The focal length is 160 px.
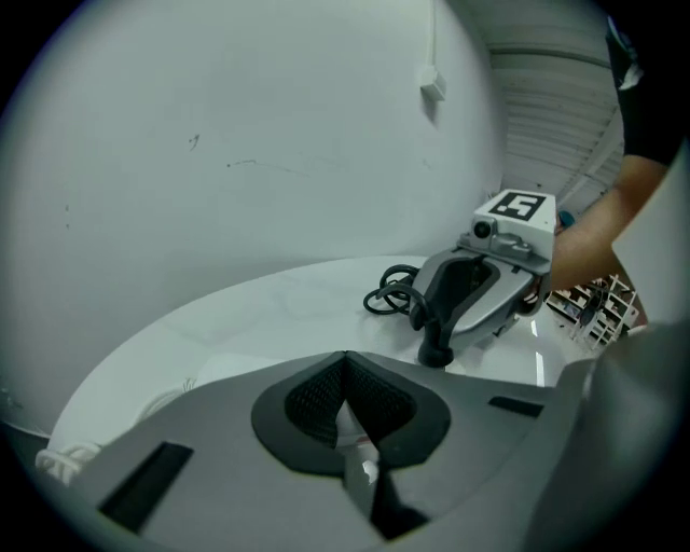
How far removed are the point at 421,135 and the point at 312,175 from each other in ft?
1.249

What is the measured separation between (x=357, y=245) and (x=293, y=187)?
0.217m

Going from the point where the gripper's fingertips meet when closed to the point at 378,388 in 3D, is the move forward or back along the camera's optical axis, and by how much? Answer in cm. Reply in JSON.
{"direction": "back", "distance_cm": 3.8}

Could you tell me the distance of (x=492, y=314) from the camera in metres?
0.079

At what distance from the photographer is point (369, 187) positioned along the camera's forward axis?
14.07 inches

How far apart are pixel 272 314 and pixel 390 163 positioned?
42.9cm

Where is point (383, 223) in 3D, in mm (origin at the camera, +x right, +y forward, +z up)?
(115, 441, 143)

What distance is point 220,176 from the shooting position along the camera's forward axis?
18.9cm

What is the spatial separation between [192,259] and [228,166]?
0.523ft

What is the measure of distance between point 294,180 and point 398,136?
0.994 feet

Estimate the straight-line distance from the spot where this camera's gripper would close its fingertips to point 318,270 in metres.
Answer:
0.234

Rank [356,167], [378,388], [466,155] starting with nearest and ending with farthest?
1. [378,388]
2. [356,167]
3. [466,155]

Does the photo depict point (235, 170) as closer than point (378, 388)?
No

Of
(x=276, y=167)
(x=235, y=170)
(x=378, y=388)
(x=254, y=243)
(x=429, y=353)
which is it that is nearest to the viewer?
(x=378, y=388)

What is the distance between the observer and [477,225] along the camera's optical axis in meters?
0.130

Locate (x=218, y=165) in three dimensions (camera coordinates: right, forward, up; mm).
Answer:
(-185, 179, 162)

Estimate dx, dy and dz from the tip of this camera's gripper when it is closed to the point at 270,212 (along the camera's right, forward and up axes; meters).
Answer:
(-0.135, 0.152, 0.161)

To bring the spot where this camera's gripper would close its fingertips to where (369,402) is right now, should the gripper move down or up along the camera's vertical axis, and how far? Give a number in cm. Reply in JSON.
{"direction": "down", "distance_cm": 1.9}

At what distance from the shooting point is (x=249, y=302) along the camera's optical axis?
20.4 centimetres

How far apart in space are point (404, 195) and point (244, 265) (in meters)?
0.459

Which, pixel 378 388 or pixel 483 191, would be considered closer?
pixel 378 388

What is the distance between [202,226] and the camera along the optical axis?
0.669 feet

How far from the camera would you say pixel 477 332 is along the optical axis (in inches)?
3.09

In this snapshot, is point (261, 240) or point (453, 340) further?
point (261, 240)

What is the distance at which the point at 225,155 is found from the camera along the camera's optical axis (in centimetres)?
17.9

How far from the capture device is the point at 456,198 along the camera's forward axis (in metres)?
0.670

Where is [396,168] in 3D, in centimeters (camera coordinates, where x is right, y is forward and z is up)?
(14.2, 37.6, 28.1)
